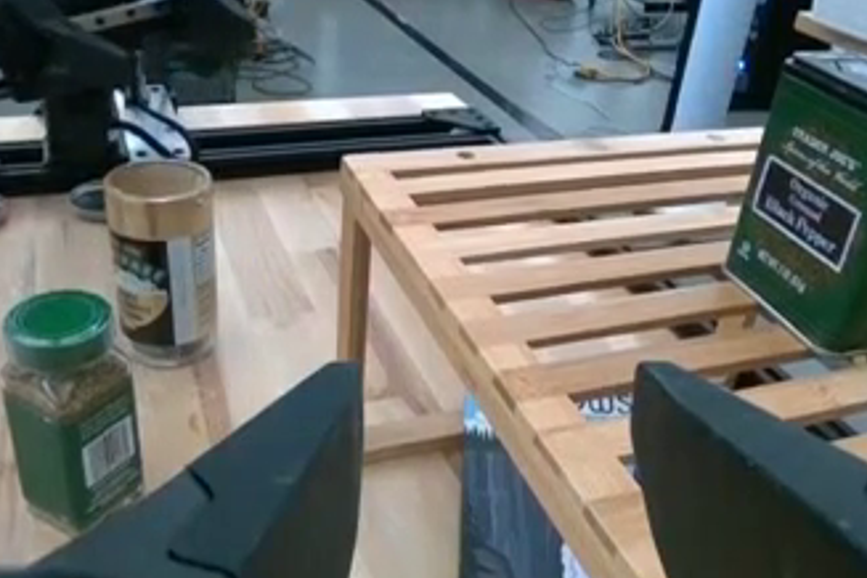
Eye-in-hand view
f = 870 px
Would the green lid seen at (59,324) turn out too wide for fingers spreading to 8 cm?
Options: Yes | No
No
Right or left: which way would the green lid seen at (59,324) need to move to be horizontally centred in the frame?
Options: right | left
right
